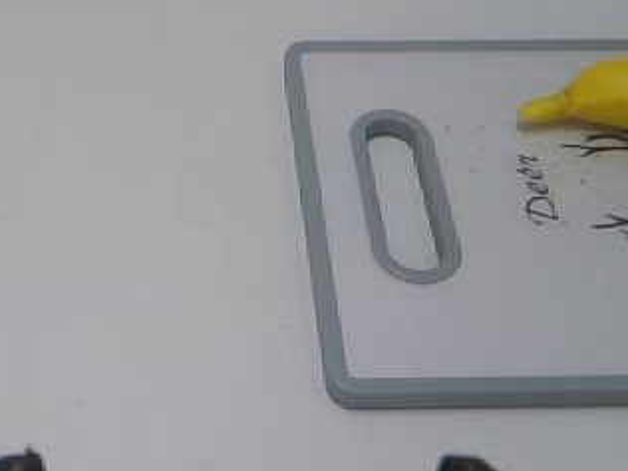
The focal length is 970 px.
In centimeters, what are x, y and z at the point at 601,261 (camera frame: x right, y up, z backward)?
(12.8, -1.2, -45.5)

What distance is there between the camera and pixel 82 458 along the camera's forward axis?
0.368m

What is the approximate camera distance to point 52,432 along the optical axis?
37.5cm

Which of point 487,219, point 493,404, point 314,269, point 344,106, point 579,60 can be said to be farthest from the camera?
point 579,60

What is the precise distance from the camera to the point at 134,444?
375mm

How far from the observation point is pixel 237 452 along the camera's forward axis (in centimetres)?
37.8

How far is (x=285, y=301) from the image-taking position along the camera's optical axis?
1.411ft

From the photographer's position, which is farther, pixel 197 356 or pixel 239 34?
pixel 239 34

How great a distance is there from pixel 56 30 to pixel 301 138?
16.1 cm

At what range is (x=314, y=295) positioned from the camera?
430 mm

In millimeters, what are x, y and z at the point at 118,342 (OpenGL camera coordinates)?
(-83, -45, -406)

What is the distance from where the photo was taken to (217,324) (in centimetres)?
41.7

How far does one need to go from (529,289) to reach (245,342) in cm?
12.8

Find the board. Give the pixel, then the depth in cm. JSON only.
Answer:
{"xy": [535, 390], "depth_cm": 40.5}

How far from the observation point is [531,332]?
42.5cm

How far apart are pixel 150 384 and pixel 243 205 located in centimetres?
11.0

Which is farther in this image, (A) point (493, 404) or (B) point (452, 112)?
(B) point (452, 112)

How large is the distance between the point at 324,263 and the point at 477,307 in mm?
69
